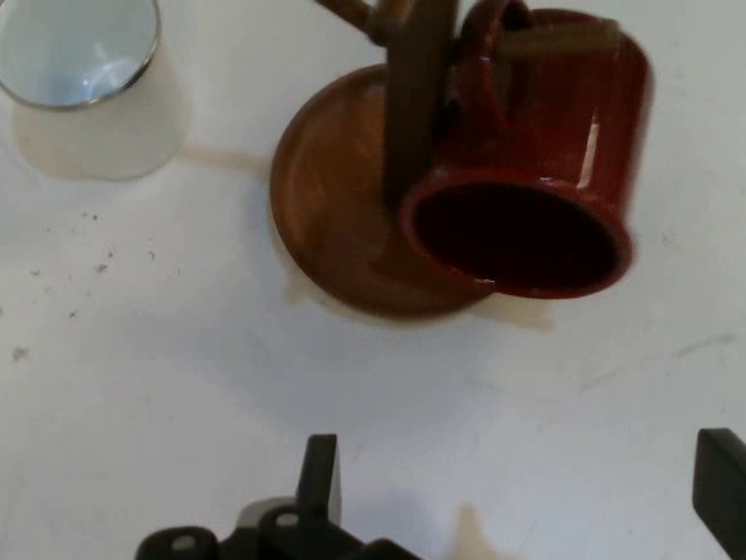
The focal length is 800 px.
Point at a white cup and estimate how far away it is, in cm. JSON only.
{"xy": [86, 62], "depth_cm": 41.3}
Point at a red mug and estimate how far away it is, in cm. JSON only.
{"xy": [519, 205], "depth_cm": 39.1}
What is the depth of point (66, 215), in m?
0.454
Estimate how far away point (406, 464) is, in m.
0.402
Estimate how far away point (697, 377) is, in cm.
40.9
